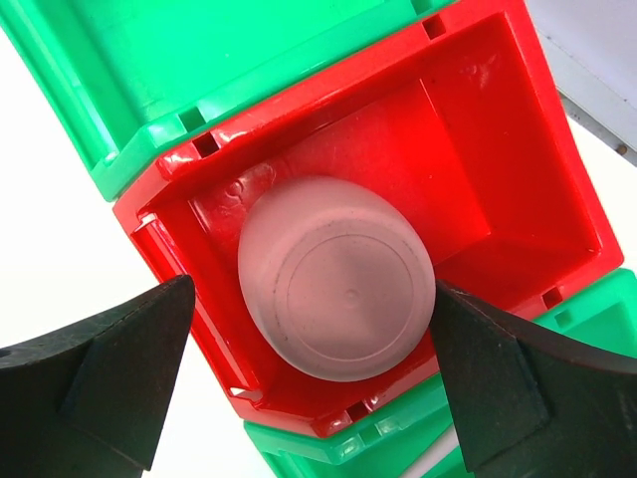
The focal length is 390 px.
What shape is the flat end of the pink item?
Round
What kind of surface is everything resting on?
A plain white surface
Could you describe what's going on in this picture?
A rounded pink object with a flat circular base sits in a red plastic bin, with two dark gripper fingers on either side of it. Green plastic bins are joined to the red one on both sides, and they all rest on a white surface.
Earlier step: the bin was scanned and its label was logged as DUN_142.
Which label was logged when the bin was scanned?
The bin's label was logged as DUN_142.
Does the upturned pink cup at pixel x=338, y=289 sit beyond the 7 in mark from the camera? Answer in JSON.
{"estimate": false}
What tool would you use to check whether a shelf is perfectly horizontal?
A spirit level
